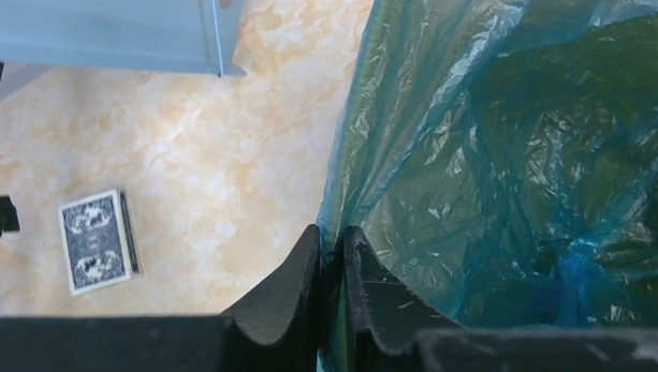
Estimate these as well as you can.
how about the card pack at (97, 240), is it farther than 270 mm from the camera Yes
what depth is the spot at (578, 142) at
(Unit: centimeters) 25.9 cm
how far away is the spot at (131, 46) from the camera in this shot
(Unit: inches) 14.0 in
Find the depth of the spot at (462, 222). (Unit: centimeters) 21.7 cm
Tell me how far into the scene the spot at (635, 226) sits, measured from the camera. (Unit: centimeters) 26.3 cm
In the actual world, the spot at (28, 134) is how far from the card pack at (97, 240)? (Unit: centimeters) 15.6 cm
